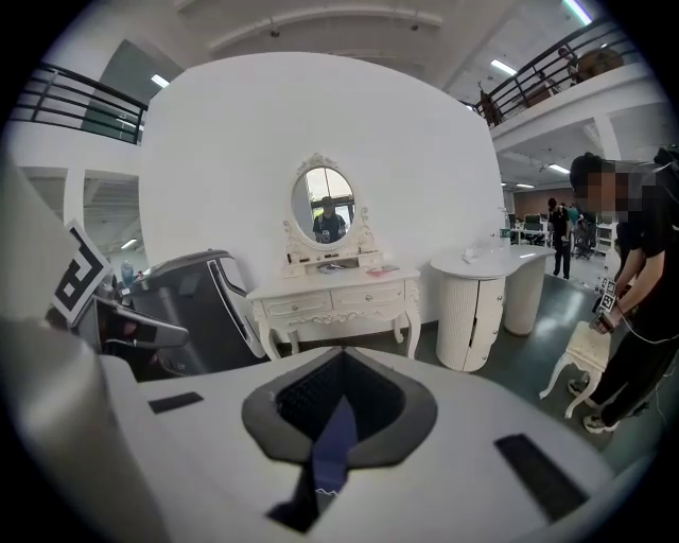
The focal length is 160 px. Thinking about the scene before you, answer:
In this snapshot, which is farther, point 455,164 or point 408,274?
point 455,164

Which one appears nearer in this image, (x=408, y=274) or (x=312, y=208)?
(x=408, y=274)

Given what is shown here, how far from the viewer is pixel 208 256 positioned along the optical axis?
0.786 metres

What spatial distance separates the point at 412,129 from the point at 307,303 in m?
1.530

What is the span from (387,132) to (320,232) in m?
0.964

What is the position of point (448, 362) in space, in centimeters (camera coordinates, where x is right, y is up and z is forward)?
(75.2, -66.2, 93.9)

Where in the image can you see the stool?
(589,346)

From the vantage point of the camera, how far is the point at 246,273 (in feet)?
4.001

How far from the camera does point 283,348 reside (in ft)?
4.674

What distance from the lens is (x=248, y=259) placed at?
1193 millimetres

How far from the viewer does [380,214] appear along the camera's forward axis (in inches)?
45.11

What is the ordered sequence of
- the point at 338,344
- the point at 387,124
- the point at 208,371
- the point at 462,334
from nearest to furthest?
1. the point at 208,371
2. the point at 462,334
3. the point at 387,124
4. the point at 338,344

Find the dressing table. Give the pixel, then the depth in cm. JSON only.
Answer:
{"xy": [333, 297], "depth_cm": 86.4}

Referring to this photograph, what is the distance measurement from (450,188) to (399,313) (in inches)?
44.07

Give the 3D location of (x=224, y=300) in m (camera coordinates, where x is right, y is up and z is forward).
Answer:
(-0.712, -0.184, 0.825)

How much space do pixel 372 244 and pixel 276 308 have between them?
0.788 m

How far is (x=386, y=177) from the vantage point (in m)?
1.085

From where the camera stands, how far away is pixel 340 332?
140.6 cm

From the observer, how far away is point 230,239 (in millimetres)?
1146
